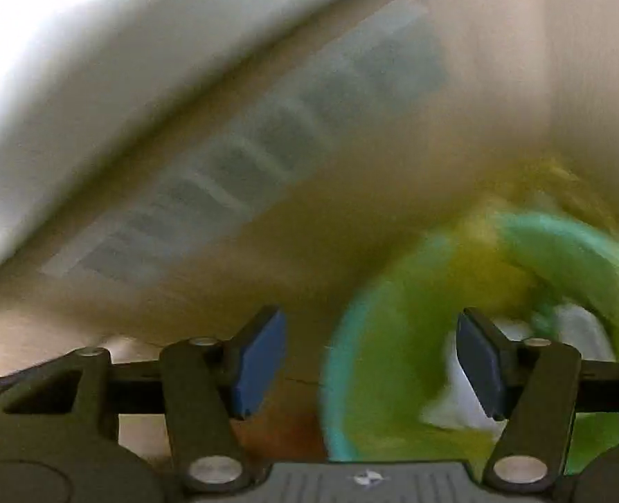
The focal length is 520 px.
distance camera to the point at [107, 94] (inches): 8.3
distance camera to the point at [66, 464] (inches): 2.3
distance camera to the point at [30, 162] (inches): 8.9
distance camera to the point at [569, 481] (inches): 2.1
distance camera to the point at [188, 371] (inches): 3.4
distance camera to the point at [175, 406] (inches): 2.9
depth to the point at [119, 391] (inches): 3.3
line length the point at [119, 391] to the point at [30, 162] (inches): 7.4
